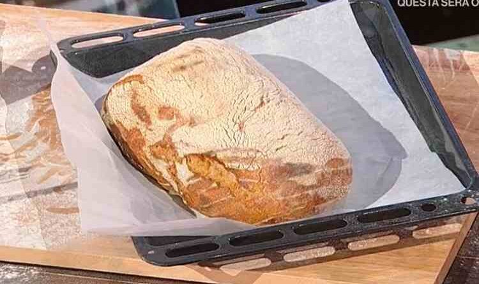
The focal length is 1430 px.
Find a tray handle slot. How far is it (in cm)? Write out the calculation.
Position in the image: (384, 215)
Edges: (357, 219), (410, 211)
Size in pixels = sqrt((410 - 357)^2 + (219 - 211)^2) = 54 px
Physical size ≈ 6.6 cm
Depth = focal length * physical size / size in pixels = 1430 * 6.6 / 54 = 174.8 cm
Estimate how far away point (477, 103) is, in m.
2.042
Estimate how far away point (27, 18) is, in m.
2.238
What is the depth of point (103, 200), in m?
1.809
